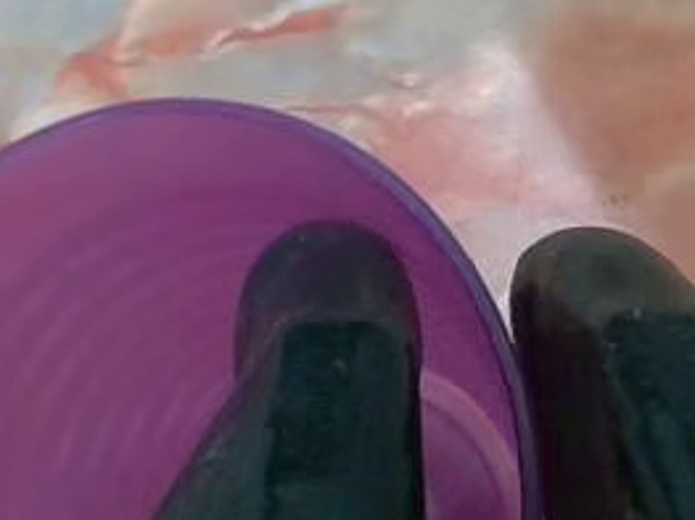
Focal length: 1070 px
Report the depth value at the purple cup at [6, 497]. The purple cup at [6, 497] lies at roughly 13.2 centimeters from the camera.
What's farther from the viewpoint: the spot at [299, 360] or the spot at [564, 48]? Depth comparison of the spot at [299, 360] and the spot at [564, 48]: the farther is the spot at [564, 48].
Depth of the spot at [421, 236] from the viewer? From where the picture was taken, the spot at [421, 236] is about 10.6 centimeters away.
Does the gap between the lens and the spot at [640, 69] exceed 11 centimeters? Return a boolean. True
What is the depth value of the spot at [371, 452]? The depth of the spot at [371, 452] is 6.5 centimeters.
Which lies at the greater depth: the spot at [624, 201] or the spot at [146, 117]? In terms of distance to the camera, between the spot at [624, 201] and the spot at [146, 117] the larger belongs to the spot at [624, 201].
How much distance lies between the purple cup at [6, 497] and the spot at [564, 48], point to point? The direct distance between the purple cup at [6, 497] and the spot at [564, 48] works out to 14.2 centimeters.
